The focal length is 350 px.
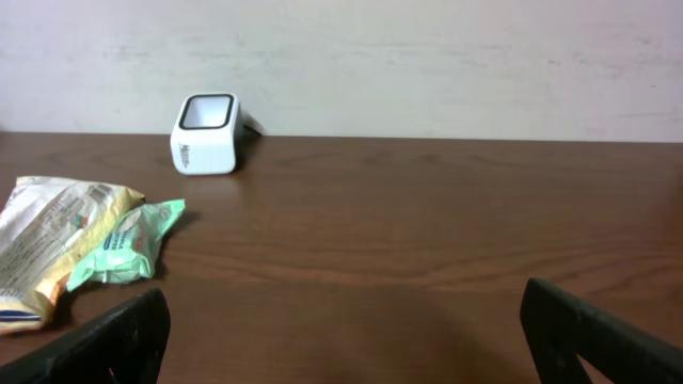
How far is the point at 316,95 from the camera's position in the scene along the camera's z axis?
0.57 m

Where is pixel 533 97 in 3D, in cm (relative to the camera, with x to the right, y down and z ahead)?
(30.9, -14.8, 54.6)

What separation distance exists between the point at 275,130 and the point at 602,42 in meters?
0.52

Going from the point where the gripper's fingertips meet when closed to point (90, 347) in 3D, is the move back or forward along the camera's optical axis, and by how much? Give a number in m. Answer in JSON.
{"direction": "back", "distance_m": 0.028}

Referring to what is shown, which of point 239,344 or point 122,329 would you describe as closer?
point 122,329

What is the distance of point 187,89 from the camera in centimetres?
58.6

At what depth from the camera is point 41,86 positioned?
60.7 centimetres

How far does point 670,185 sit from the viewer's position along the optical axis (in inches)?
17.91

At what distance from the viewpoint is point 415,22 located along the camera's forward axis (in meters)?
0.50

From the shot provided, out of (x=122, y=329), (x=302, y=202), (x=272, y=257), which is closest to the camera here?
(x=122, y=329)

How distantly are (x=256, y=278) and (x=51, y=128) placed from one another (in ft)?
1.98

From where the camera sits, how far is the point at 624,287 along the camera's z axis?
0.31m

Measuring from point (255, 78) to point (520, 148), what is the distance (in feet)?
1.46

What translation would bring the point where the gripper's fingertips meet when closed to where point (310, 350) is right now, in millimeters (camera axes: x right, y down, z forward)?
(-21, 87, 168)

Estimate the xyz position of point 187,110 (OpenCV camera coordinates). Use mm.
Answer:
(-222, -118, 506)

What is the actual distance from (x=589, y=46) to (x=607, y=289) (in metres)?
0.38

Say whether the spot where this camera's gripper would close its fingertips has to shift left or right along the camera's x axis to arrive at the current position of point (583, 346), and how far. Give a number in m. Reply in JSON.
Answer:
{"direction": "right", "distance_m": 0.051}

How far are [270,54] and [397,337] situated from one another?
1.496ft

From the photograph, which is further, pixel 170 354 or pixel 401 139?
pixel 401 139

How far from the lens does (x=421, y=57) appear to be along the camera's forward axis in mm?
528

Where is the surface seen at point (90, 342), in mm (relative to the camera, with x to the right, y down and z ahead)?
(-49, 30, 68)

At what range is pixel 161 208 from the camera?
1.224 feet

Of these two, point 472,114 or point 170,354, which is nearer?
point 170,354

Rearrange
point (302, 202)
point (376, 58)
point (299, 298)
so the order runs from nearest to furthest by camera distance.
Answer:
point (299, 298)
point (302, 202)
point (376, 58)

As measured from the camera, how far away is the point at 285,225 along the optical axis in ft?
1.30

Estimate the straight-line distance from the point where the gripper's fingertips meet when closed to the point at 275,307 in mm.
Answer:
220

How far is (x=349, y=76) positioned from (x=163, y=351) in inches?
20.41
